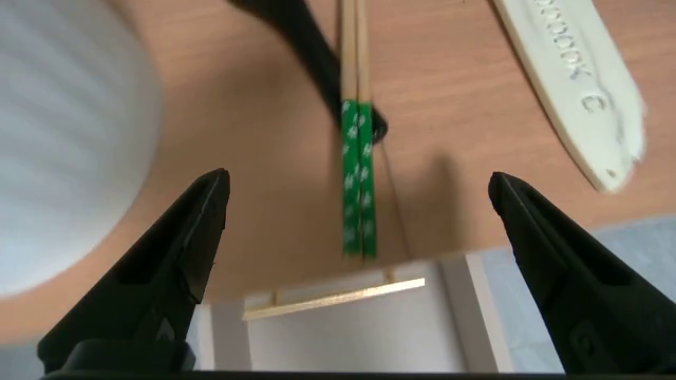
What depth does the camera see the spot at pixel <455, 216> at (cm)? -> 17.9 centimeters
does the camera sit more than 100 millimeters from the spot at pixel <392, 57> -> Yes
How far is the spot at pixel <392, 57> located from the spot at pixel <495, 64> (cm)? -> 6.2 centimeters
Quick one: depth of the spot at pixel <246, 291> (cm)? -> 17.4 centimeters
